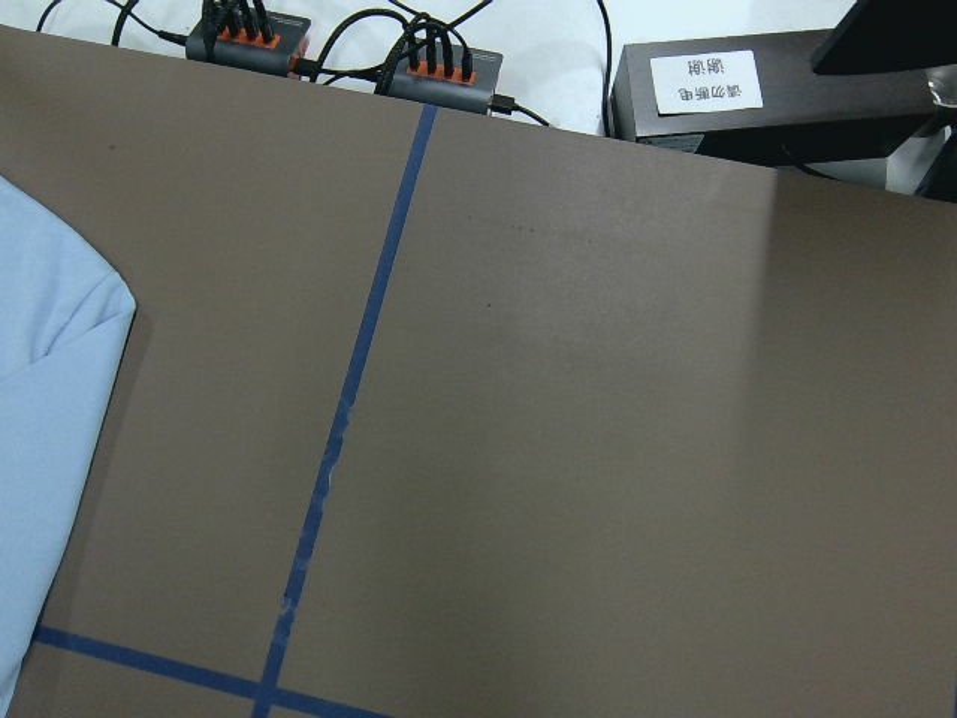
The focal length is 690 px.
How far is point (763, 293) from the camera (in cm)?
45.9
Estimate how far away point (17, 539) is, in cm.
42.9
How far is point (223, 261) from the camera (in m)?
0.475
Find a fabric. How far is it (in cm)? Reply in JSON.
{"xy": [68, 305], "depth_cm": 47.2}
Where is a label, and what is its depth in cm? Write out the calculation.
Position in the image: (715, 81)
Edge pixels: (654, 87), (756, 79)
Apparent span = sqrt((756 - 654)^2 + (87 - 79)^2) = 102 px
Actual span: about 7.9 cm
Distance = focal length * actual span / apparent span = 690 * 7.9 / 102 = 53.4 cm
